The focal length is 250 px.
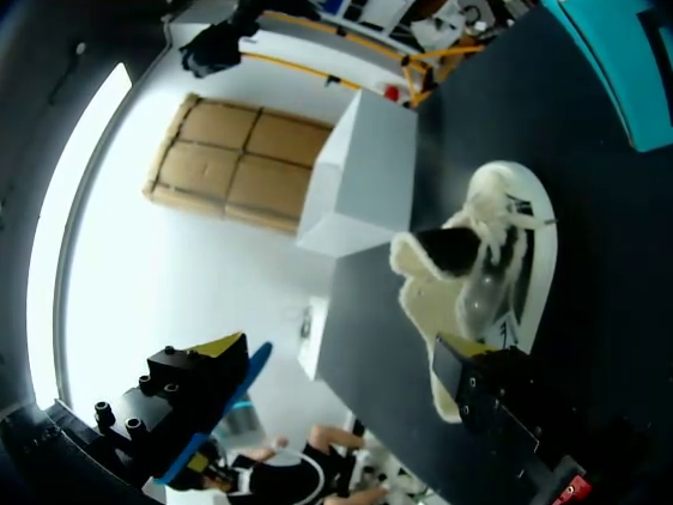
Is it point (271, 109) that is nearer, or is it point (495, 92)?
point (495, 92)

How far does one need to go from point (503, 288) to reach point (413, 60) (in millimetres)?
2193

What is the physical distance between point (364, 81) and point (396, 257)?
229.8 cm

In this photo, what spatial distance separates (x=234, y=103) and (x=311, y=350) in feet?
5.518

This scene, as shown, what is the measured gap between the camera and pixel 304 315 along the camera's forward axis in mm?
1594

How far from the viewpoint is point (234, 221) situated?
59.81 inches

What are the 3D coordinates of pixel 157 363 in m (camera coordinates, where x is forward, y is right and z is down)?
(0.062, -0.059, 0.036)

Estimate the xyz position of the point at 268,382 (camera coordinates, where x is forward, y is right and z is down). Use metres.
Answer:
(1.488, -0.452, 0.861)

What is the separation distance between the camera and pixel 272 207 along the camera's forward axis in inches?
56.82

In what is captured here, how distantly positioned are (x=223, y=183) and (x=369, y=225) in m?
1.268

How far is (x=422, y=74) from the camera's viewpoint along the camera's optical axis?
5.797ft

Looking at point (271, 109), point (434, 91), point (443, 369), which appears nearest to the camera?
point (443, 369)

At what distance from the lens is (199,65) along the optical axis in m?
0.989

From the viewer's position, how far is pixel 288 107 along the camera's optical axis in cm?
169.9

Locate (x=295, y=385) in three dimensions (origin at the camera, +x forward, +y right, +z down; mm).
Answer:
(1536, -283, 902)

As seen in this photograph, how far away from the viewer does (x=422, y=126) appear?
45.8 centimetres

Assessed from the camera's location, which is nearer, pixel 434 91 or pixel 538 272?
pixel 538 272

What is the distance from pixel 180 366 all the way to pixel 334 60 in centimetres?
234.5

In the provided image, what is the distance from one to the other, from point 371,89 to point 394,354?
231.1 cm

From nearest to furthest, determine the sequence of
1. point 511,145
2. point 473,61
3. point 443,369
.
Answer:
point 443,369 < point 511,145 < point 473,61

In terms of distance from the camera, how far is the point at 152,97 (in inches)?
54.80

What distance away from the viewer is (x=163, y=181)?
1.267 metres

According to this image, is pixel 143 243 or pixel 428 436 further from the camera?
pixel 143 243
